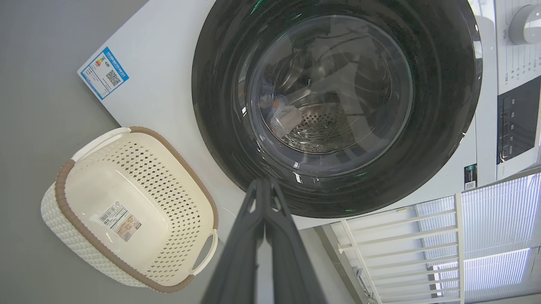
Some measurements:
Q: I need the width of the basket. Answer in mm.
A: About 276 millimeters.
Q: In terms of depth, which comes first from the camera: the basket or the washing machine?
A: The washing machine.
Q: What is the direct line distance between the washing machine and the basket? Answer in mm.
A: About 192 millimeters.
